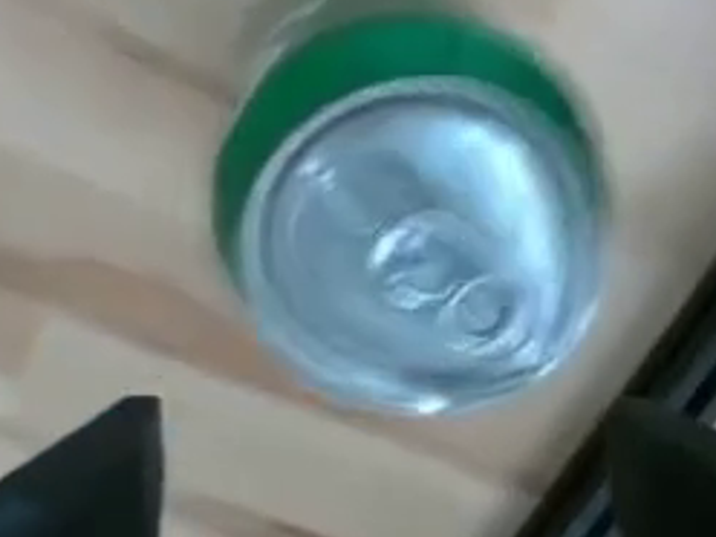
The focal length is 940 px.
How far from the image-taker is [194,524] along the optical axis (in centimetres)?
31.7

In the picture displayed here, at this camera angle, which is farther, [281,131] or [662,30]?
[662,30]

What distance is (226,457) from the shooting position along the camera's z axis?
0.305 m

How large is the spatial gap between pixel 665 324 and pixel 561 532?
3.01 inches

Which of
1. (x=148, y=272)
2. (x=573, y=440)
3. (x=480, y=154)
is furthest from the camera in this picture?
(x=573, y=440)

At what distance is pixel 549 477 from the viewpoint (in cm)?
31.8

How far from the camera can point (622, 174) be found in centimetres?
26.9

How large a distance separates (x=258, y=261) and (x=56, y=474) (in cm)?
6.1

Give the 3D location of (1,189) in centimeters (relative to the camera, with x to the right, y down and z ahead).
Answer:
(-10.0, -2.2, 25.9)

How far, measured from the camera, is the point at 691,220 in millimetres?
277

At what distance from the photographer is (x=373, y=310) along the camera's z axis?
14.1cm

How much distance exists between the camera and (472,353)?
14.4 centimetres

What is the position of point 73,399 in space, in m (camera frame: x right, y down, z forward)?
(-0.090, 0.041, 0.292)

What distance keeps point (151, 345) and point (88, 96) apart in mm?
78

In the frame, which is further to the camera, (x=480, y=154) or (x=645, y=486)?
(x=480, y=154)

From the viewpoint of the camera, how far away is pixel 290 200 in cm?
13.6

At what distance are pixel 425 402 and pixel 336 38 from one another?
58 mm
